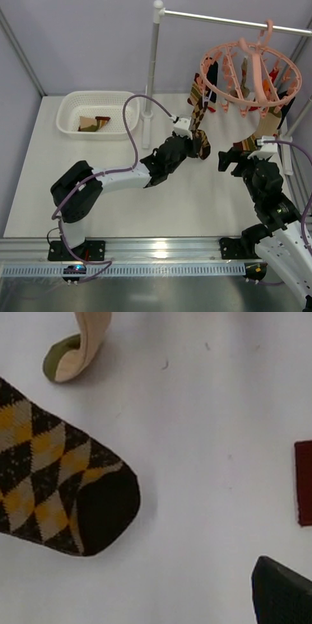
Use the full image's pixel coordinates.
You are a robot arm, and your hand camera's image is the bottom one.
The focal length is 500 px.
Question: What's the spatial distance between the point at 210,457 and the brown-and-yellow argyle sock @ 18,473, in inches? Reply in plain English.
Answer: The real-world distance between the point at 210,457 and the brown-and-yellow argyle sock @ 18,473 is approximately 7.3 inches.

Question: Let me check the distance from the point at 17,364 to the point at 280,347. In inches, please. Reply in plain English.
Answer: The direct distance between the point at 17,364 and the point at 280,347 works out to 10.1 inches.

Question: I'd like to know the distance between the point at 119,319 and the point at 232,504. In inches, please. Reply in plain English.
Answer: The Euclidean distance from the point at 119,319 to the point at 232,504 measures 9.5 inches.

